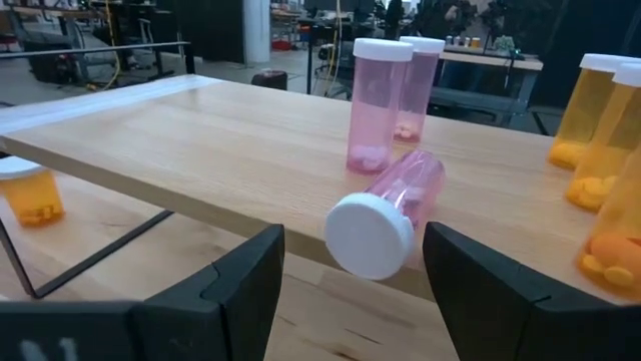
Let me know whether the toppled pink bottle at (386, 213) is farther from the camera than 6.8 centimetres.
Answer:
yes
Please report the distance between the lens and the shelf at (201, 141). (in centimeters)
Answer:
18.6 centimetres
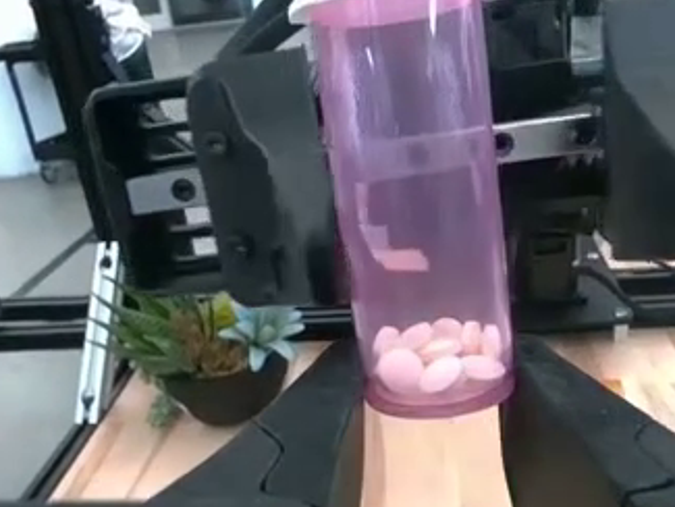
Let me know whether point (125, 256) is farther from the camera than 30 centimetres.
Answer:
no
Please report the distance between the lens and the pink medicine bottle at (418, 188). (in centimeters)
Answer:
9.2 centimetres
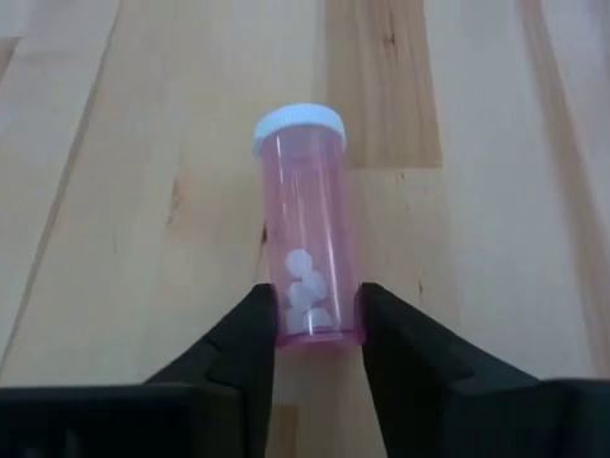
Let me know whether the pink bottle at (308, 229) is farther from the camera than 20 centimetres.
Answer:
no
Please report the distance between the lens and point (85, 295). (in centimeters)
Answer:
12.4 centimetres
